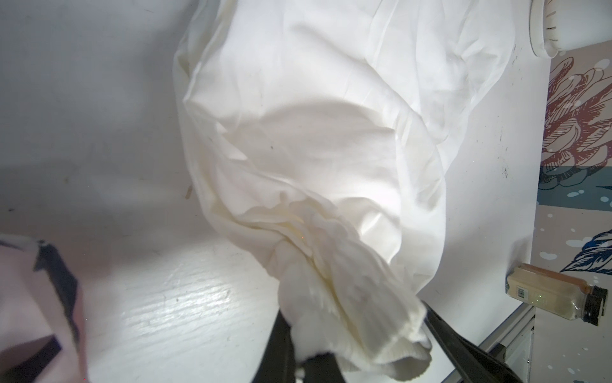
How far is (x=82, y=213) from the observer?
0.102 meters

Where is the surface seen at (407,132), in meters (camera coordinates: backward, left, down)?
(-0.202, -0.099, -0.049)

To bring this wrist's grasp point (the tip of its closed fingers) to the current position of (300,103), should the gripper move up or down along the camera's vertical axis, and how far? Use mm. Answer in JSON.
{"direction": "up", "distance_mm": 102}

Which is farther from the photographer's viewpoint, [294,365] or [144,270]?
[144,270]

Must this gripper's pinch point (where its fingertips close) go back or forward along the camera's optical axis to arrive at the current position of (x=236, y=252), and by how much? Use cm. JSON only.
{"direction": "forward", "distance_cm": 4.7}

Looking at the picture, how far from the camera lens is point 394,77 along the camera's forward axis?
192mm

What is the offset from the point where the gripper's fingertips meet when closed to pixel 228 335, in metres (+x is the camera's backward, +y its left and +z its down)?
(-0.049, 0.050, 0.043)

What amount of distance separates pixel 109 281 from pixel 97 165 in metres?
0.056

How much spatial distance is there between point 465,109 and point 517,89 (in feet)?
0.605

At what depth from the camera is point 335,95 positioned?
0.153 metres

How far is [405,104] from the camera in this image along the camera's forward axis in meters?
0.195

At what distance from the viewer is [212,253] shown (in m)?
0.135

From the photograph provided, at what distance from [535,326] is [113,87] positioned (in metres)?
0.885

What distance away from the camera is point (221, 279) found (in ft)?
0.456

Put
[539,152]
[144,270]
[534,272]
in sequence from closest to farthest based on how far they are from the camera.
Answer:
[144,270] < [534,272] < [539,152]

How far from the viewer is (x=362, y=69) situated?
6.43 inches

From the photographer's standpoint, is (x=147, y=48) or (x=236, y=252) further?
(x=236, y=252)

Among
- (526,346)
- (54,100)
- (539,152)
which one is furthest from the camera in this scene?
(526,346)

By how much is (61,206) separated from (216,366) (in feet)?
0.406

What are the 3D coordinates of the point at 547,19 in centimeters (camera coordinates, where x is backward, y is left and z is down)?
(-34.2, -39.2, -25.1)

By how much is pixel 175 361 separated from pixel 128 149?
11.9 cm

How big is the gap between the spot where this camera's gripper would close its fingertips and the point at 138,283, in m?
0.092

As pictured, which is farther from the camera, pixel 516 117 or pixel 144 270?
pixel 516 117

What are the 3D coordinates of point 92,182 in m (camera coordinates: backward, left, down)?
(-0.103, 0.101, -0.002)

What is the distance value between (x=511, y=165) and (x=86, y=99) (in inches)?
21.16

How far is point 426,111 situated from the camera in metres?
0.230

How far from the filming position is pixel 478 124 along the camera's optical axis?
29.8 cm
